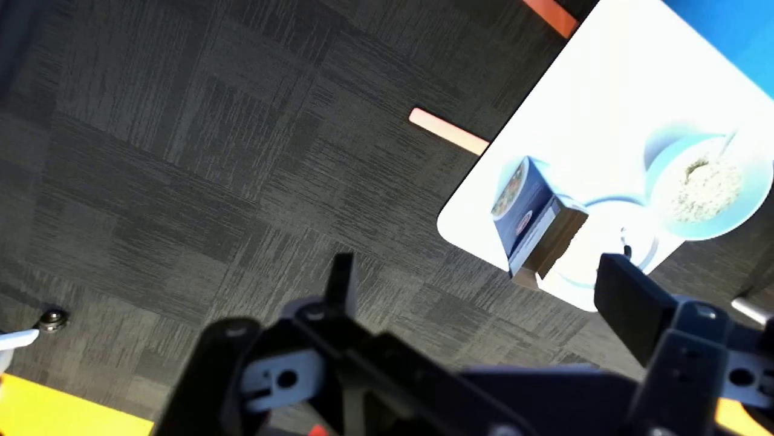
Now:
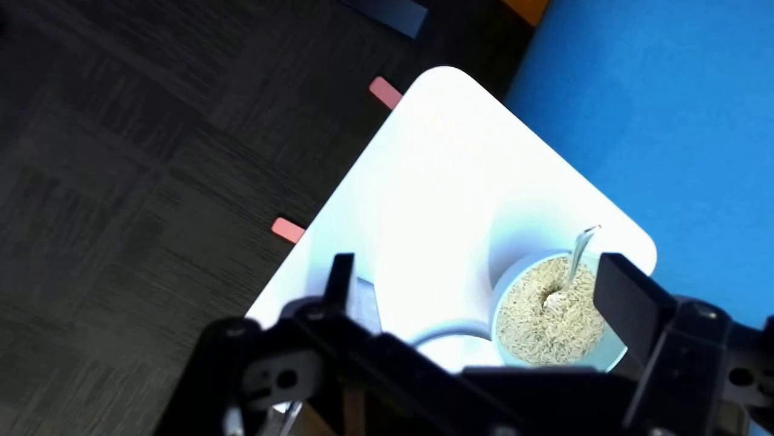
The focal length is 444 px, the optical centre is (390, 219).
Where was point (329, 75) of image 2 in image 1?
out of view
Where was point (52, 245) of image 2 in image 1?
[237, 141]
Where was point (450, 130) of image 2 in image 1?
[624, 40]
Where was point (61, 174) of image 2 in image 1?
[237, 82]
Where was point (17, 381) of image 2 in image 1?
[224, 245]
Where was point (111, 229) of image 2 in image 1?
[280, 126]
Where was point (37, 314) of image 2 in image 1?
[232, 196]
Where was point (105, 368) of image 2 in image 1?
[284, 235]
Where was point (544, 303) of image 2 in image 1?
[689, 175]
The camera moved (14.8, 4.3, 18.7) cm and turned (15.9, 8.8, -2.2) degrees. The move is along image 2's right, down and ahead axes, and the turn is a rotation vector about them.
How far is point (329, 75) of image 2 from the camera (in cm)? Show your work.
In image 1: out of view, so can't triangulate
Estimated depth ≈ 102.2 cm
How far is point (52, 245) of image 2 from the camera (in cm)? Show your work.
In image 1: (237, 141)
Lens distortion: small
Without the rotation = (237, 141) rotated by (-15.9, -8.8, 2.2) degrees = (159, 257)
Shift in x = 159 - 52 = 107 px
Pixels from centre = 159 - 390 = -231 px
Depth = (focal length × move right - pixels from centre × move ahead) / shift = (444 × 14.8 - (-231) × 18.7) / 107 = (6571.2 - (-4319.7)) / 107 = 10890.9 / 107 = 101.8 cm
